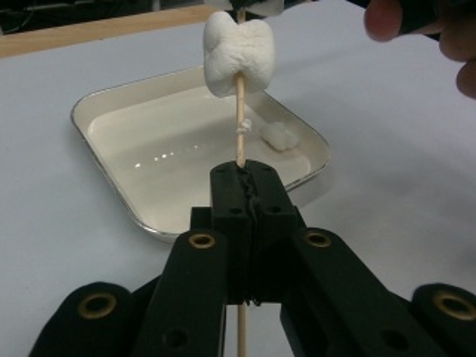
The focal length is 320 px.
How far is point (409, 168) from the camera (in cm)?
25.2
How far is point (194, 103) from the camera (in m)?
0.283
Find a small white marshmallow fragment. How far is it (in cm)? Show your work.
Pixel: (280, 134)
Edge pixels: (266, 125), (293, 148)
Apparent span = sqrt((293 - 266)**2 + (148 - 125)**2) = 35 px
Actual span ~ 2.9 cm
Distance from the camera = focal length * actual span / apparent span = 320 * 2.9 / 35 = 26.5 cm
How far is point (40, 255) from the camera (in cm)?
17.8
